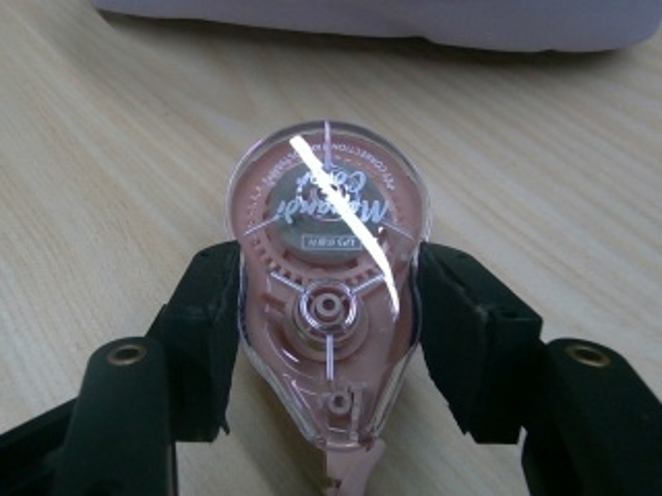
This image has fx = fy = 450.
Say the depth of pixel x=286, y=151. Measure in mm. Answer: 99 mm.
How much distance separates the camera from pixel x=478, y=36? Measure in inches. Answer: 6.5 in.
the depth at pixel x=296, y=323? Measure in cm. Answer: 8.6 cm.
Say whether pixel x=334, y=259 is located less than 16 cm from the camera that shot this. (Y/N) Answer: Y.
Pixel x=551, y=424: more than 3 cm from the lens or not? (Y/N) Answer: Y.
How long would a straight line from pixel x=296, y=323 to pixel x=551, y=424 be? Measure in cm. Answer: 4.4 cm.
